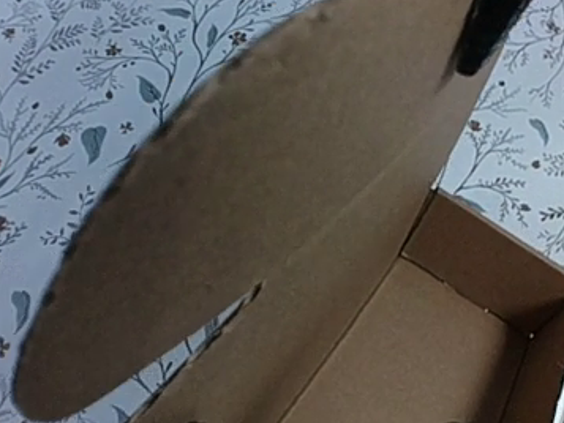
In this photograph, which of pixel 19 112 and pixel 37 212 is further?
pixel 19 112

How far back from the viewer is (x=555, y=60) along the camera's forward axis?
443 millimetres

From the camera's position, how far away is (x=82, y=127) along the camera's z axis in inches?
14.98

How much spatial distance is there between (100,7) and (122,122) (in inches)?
5.81

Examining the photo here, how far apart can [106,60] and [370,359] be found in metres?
0.322

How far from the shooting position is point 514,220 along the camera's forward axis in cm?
35.4

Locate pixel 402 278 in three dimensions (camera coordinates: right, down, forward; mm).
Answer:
(64, 37, 285)

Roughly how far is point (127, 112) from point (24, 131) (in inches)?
3.24

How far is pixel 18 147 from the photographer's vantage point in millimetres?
369

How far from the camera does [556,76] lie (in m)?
0.433

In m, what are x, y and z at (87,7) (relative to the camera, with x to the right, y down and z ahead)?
(-0.182, -0.185, 0.451)

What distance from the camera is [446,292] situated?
0.940 ft

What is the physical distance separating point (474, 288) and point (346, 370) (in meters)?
0.099

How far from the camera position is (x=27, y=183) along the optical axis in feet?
1.159

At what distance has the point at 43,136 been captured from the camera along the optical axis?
375mm

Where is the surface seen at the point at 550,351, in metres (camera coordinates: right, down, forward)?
(0.134, 0.073, 0.243)

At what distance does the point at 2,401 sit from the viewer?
277 mm

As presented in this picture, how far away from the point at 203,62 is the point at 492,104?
9.34 inches

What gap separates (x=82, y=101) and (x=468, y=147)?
0.297m
